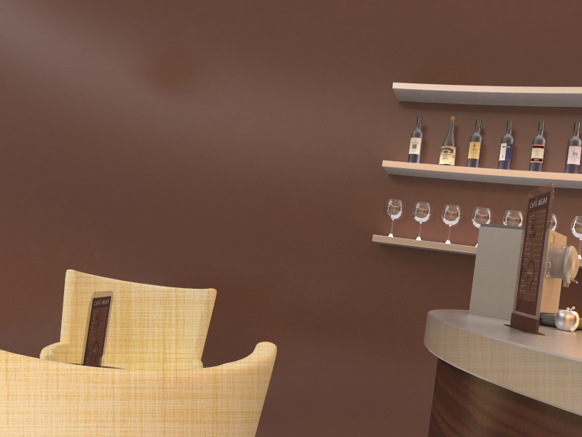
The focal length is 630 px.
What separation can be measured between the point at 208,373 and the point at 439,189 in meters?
2.78

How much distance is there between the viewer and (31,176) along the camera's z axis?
4.01 m

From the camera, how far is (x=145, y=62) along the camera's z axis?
4.07 meters

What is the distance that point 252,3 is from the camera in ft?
13.3

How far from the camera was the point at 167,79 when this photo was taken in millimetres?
4053

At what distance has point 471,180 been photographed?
11.8ft

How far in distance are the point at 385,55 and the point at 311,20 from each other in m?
0.52

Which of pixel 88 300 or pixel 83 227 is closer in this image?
pixel 88 300

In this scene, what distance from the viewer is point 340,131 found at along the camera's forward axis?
12.8ft

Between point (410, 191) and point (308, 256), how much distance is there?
727 millimetres

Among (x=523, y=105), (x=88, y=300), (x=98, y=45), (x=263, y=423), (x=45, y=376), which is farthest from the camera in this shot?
(x=98, y=45)

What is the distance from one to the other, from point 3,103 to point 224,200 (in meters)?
1.54

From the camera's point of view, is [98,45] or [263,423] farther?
[98,45]

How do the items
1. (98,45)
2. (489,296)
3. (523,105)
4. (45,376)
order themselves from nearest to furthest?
(45,376) < (489,296) < (523,105) < (98,45)

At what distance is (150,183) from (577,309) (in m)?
2.59

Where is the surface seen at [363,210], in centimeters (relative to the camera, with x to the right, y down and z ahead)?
(44, -5, 380)

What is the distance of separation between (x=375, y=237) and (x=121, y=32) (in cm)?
211

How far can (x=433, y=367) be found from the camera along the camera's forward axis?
3589 millimetres

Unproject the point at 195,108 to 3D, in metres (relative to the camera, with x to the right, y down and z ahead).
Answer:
(-0.61, -0.70, 4.03)

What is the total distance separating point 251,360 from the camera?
126cm

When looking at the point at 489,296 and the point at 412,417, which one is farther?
the point at 412,417

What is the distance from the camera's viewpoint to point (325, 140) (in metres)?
3.90

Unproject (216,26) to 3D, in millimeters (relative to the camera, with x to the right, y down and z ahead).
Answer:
(-473, -1222, 4060)
